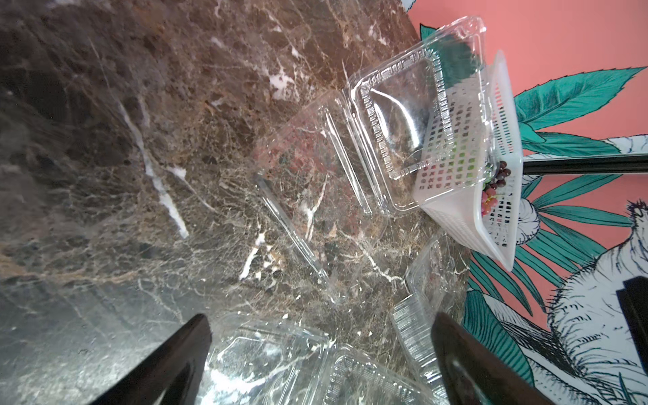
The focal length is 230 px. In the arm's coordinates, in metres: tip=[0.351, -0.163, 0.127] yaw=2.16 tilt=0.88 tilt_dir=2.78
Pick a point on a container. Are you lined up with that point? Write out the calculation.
Container: at (273, 361)
Spot straight below the gripper: (218, 267)
Gap right in the picture ≈ 0.048 m
Gap up in the picture ≈ -0.091 m
Picture right, in the arm's axes = (cos(yaw), sin(yaw)) = (cos(2.16), sin(2.16)) = (-0.556, 0.831)
Picture up, in the arm's axes = (-sin(yaw), cos(yaw)) = (-0.831, -0.556)
Move = gap right · picture right + gap up · picture up = 0.048 · (-0.556, 0.831) + (-0.091) · (-0.831, -0.556) = (0.049, 0.090) m
New position = tip + move = (0.351, -0.163) + (0.049, 0.090) = (0.400, -0.073) m
Length of the move = √(0.049² + 0.090²) = 0.102 m
Lined up (within 0.02 m)? 0.102 ≥ 0.02, so no
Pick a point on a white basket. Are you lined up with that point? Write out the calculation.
White basket: at (462, 213)
Spot straight below the gripper: (218, 267)
Gap right in the picture ≈ 0.288 m
Gap up in the picture ≈ 0.026 m
Picture right, in the arm's axes = (cos(yaw), sin(yaw)) = (cos(2.16), sin(2.16)) = (-0.556, 0.831)
Picture up, in the arm's axes = (-sin(yaw), cos(yaw)) = (-0.831, -0.556)
Move = gap right · picture right + gap up · picture up = 0.288 · (-0.556, 0.831) + 0.026 · (-0.831, -0.556) = (-0.182, 0.225) m
New position = tip + move = (0.351, -0.163) + (-0.182, 0.225) = (0.169, 0.062) m
Length of the move = √((-0.182)² + 0.225²) = 0.289 m
Lined up (within 0.02 m)? 0.289 ≥ 0.02, so no
